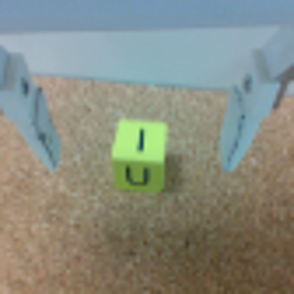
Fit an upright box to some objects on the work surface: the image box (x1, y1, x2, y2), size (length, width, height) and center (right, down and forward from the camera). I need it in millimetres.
yellow-green letter cube: [112, 119, 168, 192], [40, 35, 37], [-4, 6, 255] mm

